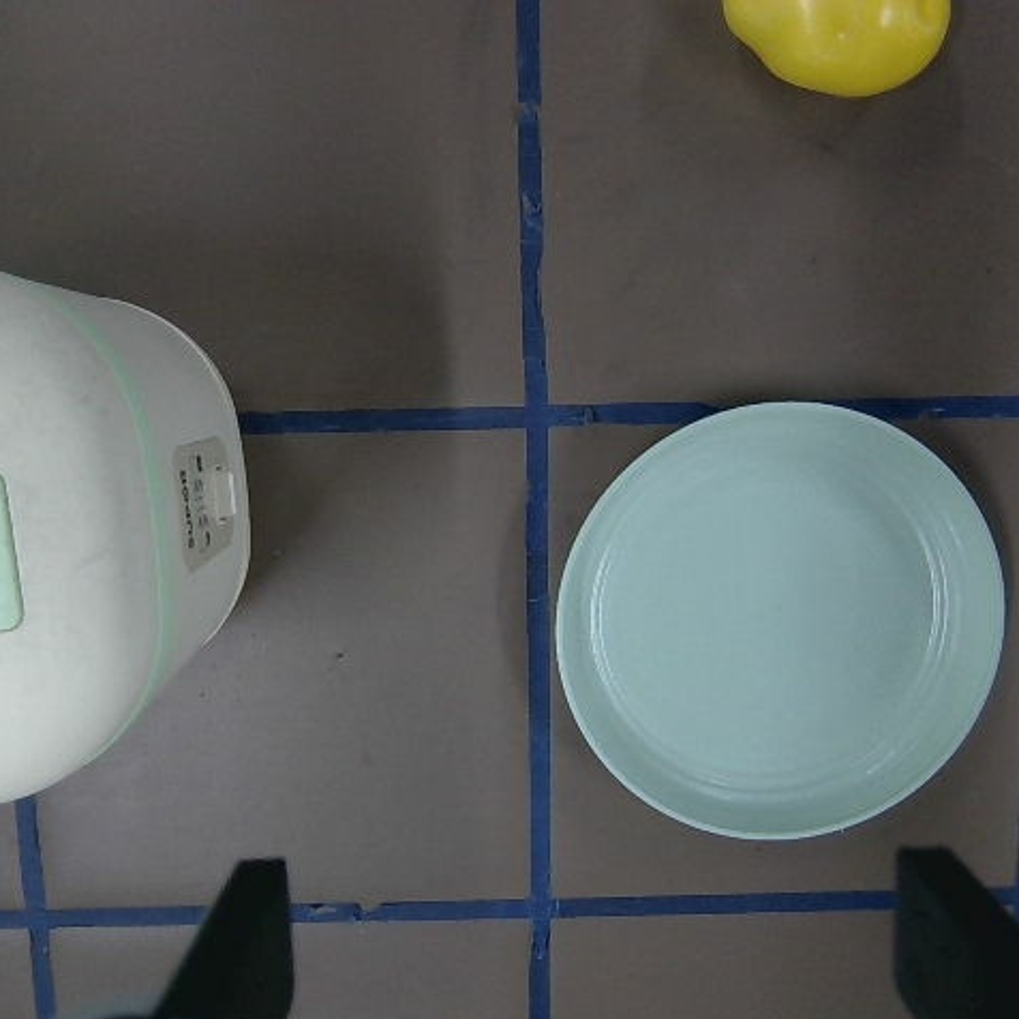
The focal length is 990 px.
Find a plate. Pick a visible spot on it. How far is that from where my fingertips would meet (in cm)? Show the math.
Where the fingertips would meet: at (587, 879), depth ≈ 16.0 cm
Plate: at (780, 611), depth ≈ 45.7 cm
Forward = object depth − fingertip depth = 45.7 − 16.0 = 29.7 cm
Right of the fingertips ≈ 10.9 cm
Down from the fingertips ≈ -1.2 cm
Straight-line distance = √(forward² + right² + down²) = √(29.7² + 10.9² + (-1.2)²) = 31.7 cm
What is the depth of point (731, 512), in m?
0.45
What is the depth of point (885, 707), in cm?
46.5
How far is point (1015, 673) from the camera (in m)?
0.47
